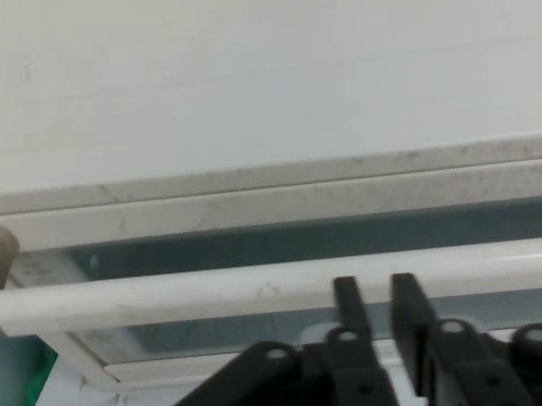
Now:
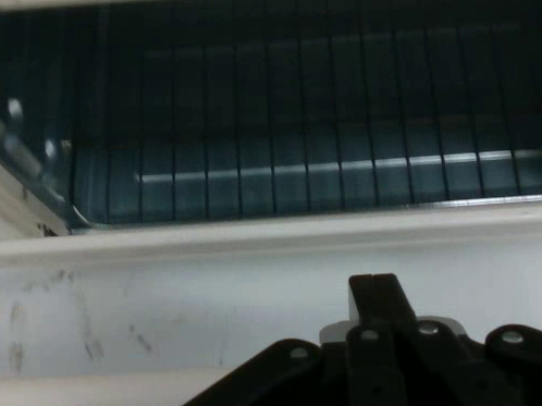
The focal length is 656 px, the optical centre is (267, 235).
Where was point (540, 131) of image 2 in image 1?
hidden
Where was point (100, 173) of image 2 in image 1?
hidden
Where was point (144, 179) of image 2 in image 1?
hidden
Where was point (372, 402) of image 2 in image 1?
on the gripper
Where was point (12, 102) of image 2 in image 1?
[92, 256]
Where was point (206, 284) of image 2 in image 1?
hidden
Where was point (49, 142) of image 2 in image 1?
hidden
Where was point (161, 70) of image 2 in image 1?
hidden
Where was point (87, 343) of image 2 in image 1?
out of view
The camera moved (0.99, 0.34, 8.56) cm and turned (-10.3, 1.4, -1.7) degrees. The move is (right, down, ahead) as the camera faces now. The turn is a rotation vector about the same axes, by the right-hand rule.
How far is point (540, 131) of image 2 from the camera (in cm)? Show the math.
Same point in image 1: hidden, so can't triangulate
Depth by eye ≈ 47.1 cm
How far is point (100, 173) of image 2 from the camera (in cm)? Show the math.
Same point in image 1: hidden, so can't triangulate
Depth by eye ≈ 48.5 cm
